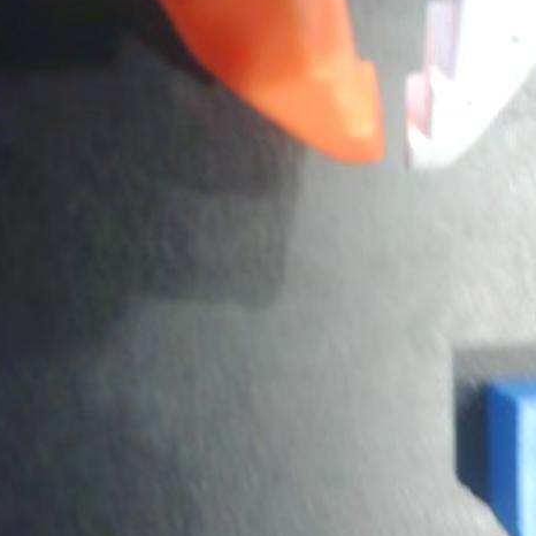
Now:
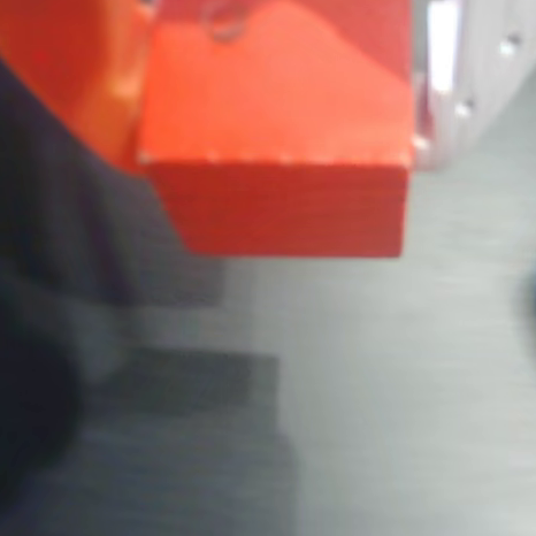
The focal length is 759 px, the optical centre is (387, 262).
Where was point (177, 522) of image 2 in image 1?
out of view
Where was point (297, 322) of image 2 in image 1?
[221, 481]
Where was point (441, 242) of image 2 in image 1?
[366, 423]
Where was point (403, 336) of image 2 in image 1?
[315, 508]
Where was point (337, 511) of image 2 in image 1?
out of view
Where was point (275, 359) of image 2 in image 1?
[197, 513]
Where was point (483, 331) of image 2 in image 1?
[386, 514]
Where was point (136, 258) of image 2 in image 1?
[69, 390]
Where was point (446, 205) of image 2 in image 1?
[378, 388]
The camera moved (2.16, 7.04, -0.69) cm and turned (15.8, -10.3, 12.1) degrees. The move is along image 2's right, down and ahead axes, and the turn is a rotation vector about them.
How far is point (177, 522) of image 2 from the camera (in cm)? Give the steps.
Match in image 1: out of view, so can't triangulate
Depth by eye ≈ 11.8 cm
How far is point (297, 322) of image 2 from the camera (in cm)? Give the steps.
Match in image 1: (221, 481)
Lens distortion: small
Without the rotation = (221, 481) rotated by (-15.8, 10.3, -12.1) degrees = (426, 747)
Shift in y = 747 − 322 = 425 px
Pixels from centre = 747 − 262 = 485 px
Depth = (focal length × move down − pixels from centre × move ahead) ÷ shift = (759 × 7.04 − 485 × (-0.69)) ÷ 425 = (5343.36 − (-334.65)) ÷ 425 = 5678.01 ÷ 425 = 13.4 cm
